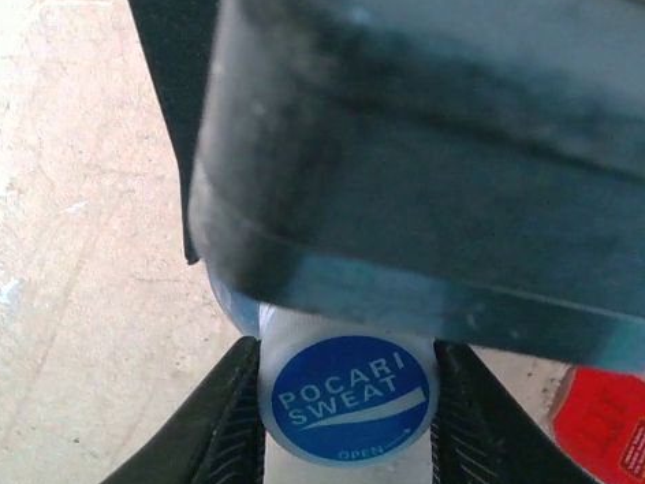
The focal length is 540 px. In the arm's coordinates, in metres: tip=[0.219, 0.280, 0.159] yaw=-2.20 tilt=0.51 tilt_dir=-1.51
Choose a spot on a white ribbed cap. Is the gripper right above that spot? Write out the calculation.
White ribbed cap: pixel (349, 391)
Where the gripper would land: (350, 362)
Error right in the picture ≈ -0.005 m
Error up in the picture ≈ 0.001 m
Picture right, in the arm's axes = (cos(yaw), sin(yaw)) = (cos(-2.20), sin(-2.20)) = (-0.589, -0.808)
Picture up, in the arm's axes = (-sin(yaw), cos(yaw)) = (0.808, -0.589)
Move = error right · picture right + error up · picture up = -0.005 · (-0.589, -0.808) + 0.001 · (0.808, -0.589) = (0.004, 0.003) m
Target = tip + move = (0.219, 0.280) + (0.004, 0.003) = (0.223, 0.283) m
Distance to move = √(0.004² + 0.003²) = 0.005 m
Lined up (within 0.02 m)? 0.005 < 0.02, so yes
